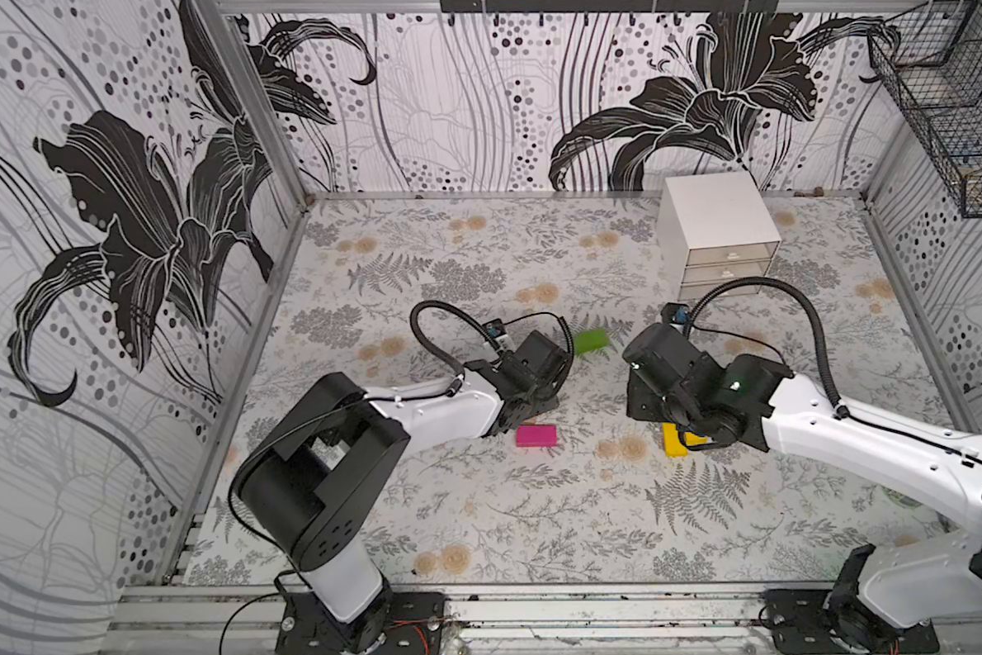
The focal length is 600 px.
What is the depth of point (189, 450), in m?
0.921
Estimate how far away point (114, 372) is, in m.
0.764
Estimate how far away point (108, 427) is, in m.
0.758
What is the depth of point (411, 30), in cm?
99.8
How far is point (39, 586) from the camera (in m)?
0.667
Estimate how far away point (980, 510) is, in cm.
43.7
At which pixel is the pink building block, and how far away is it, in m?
(534, 435), 0.909 m
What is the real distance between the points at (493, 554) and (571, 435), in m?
0.197
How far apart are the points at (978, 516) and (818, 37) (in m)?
0.810
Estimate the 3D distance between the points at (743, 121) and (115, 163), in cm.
100.3
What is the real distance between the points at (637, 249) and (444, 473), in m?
0.532
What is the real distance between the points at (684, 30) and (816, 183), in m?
0.476
